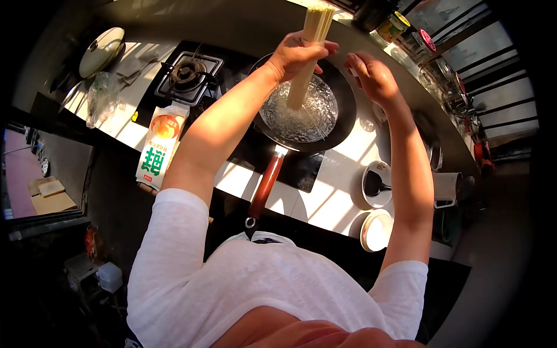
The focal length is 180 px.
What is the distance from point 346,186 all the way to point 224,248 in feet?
1.688

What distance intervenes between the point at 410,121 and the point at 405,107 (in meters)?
0.024

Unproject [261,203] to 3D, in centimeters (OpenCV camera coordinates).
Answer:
(-2.5, 6.6, 39.8)

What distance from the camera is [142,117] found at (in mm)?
502

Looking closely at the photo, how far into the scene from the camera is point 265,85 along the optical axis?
260 millimetres

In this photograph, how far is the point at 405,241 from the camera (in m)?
0.207

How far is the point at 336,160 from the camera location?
0.621m

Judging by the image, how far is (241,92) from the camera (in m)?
0.245

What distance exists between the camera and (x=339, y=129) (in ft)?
1.584

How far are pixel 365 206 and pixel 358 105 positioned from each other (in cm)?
42.0

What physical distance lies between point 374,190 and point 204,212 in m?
0.611

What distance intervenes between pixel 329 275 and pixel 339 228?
0.392 metres

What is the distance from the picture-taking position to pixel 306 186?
1.948 ft

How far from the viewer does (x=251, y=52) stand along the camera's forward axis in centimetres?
50.5

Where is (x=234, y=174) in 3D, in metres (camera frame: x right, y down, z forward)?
(-0.123, 0.001, 0.568)

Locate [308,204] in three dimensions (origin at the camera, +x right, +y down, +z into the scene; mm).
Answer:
(126, 104, 597)

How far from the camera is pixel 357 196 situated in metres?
0.628

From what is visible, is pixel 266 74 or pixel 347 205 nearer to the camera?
pixel 266 74

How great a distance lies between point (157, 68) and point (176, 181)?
63.3cm
